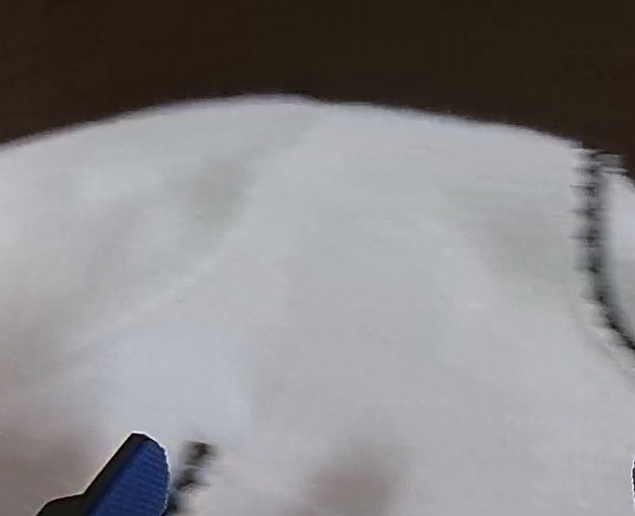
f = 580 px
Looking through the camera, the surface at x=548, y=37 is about 31.2 cm away.
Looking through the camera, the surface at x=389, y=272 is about 20.5 cm away.
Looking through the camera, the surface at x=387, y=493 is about 16.2 cm away.
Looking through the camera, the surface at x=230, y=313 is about 19.7 cm away.
